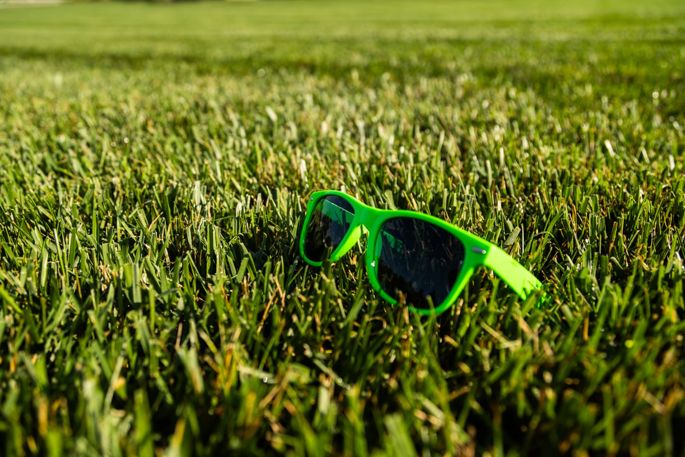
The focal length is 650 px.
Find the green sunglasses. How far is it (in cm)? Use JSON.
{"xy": [406, 252], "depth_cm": 44.7}
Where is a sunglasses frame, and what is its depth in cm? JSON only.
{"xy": [470, 241], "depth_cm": 40.7}
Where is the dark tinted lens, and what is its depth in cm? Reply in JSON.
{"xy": [418, 261], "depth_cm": 43.9}
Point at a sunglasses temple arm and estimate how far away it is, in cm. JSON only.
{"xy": [513, 273], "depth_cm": 40.8}
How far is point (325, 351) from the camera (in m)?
0.400
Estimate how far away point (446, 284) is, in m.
0.417
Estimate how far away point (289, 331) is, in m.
0.405
